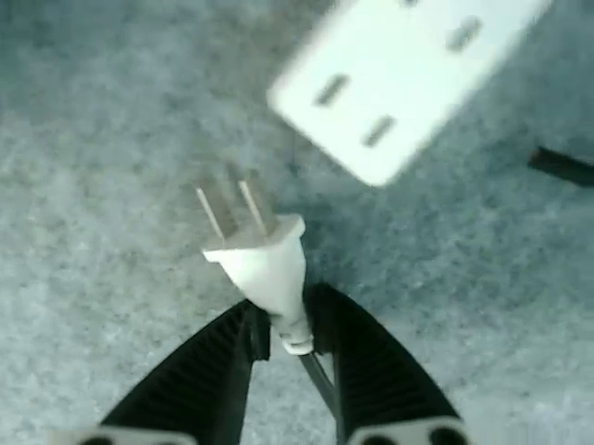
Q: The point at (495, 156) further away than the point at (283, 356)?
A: no
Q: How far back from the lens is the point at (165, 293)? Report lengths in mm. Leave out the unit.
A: 108
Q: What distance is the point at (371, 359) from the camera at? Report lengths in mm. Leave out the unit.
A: 92
